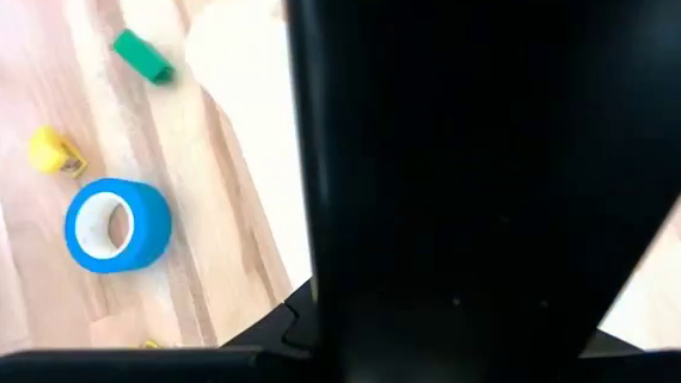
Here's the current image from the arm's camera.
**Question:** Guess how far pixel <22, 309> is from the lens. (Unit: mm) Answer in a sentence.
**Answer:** The camera is 291 millimeters from pixel <22, 309>.

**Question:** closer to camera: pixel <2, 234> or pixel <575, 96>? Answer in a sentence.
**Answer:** That would be pixel <575, 96>.

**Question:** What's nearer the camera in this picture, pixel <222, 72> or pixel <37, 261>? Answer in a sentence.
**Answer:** Pixel <222, 72> is nearer.

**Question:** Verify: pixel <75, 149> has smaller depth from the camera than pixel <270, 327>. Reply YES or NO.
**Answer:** NO

